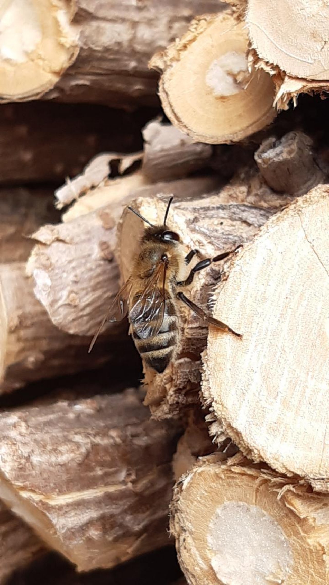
Compute the depth of the honey bee in camera coordinates. In millimeters, please. No need to be exact.
Answer: 88
